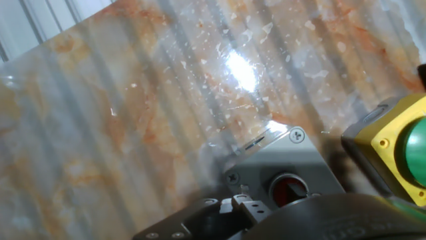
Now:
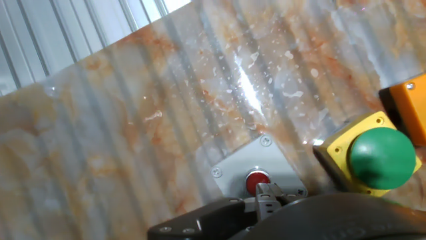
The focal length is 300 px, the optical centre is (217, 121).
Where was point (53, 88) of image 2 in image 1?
[14, 77]
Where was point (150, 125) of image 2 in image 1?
[140, 119]
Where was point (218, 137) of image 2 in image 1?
[226, 131]
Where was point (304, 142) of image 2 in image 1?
[330, 132]
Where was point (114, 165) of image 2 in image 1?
[97, 171]
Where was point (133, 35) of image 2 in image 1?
[113, 6]
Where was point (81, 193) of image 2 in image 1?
[58, 206]
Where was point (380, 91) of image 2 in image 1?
[419, 67]
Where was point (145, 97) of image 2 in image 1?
[133, 85]
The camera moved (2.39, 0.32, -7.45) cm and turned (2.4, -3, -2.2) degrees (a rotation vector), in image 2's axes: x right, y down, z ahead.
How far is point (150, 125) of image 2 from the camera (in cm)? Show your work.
In image 1: (140, 119)
Lens distortion: small
With the camera's turn undone = (140, 119) rotated by (-2.4, 3, 2.2) degrees = (156, 129)
Shift in x = 156 − 150 = 6 px, too small to triangulate
Depth ≈ 40.1 cm
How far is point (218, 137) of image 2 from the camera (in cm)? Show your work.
In image 1: (226, 131)
Lens distortion: small
With the camera's turn undone = (226, 131) rotated by (-2.4, 3, 2.2) degrees = (241, 144)
Shift in x = 241 − 218 = 23 px
Pixels from centre = 241 − 217 = 24 px
Depth = (focal length × move right − pixels from centre × move ahead) / shift = (300 × 2.39 − 24 × (-7.45)) / 23 = (717 − (-178.8)) / 23 = 895.8 / 23 = 38.9 cm
